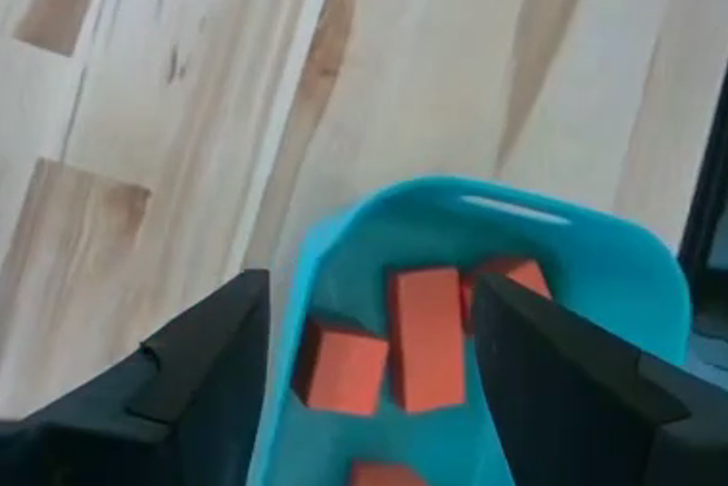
Can you tell if the red block @ (425, 291) is to the right of your hand?
A: No
B: Yes

B

Would moving the gripper ahead by 25 centimetres leave its fingertips short of the red block @ (425, 291)?
A: No
B: Yes

A

